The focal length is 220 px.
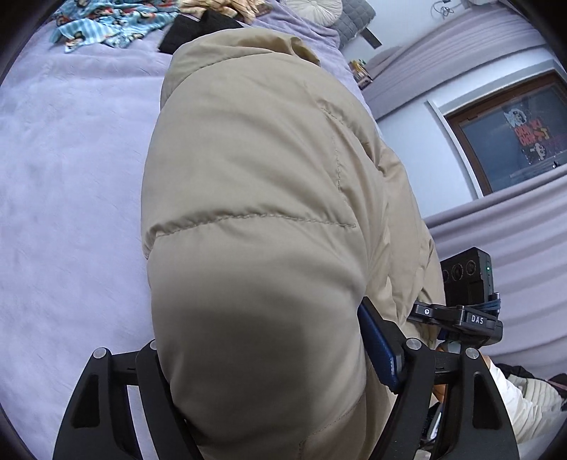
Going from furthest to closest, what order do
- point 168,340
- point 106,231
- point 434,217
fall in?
point 434,217 > point 106,231 > point 168,340

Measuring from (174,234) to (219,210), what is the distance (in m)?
0.019

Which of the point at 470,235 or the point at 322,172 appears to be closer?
the point at 322,172

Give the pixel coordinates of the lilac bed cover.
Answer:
(63,183)

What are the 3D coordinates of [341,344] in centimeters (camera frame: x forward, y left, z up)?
(7.6, -2.2, -4.0)

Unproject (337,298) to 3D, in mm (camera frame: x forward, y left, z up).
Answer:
(78, -20, -21)

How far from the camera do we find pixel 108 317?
0.491 ft

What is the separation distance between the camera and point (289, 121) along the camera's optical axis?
8.7 cm

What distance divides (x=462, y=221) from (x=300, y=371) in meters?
1.121

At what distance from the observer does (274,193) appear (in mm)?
78

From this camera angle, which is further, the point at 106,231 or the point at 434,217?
the point at 434,217

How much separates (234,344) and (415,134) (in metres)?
1.605

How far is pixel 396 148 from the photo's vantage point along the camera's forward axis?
4.192 feet

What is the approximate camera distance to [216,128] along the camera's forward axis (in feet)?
0.268

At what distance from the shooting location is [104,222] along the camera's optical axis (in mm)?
183

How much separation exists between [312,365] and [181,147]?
102mm

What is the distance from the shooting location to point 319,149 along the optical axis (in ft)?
0.298

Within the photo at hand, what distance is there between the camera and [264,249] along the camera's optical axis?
70 mm
